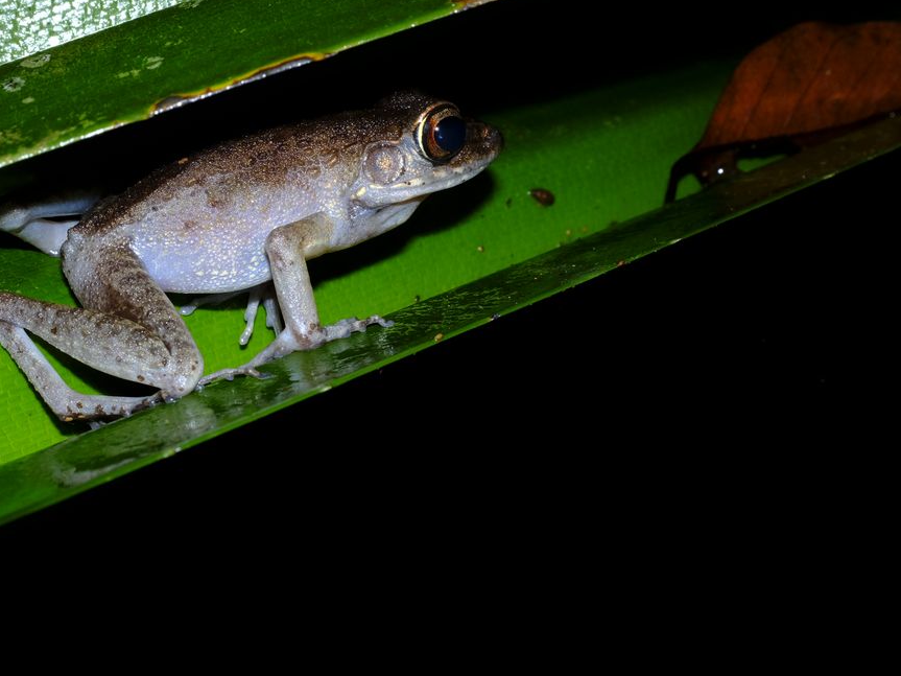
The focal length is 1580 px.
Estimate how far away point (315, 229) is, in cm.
15.9
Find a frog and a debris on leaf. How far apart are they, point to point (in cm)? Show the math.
Frog: pixel (227, 248), depth: about 16.0 cm
Debris on leaf: pixel (812, 93), depth: about 16.7 cm
Difference in the image plane: about 6.3 cm
Depth difference = 16.7 - 16.0 = 0.7 cm
Straight-line distance = sqrt(difference in the image plane^2 + depth difference^2) = sqrt(6.3^2 + 0.7^2) = 6.3 cm
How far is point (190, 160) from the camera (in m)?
0.159
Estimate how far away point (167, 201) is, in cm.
15.8
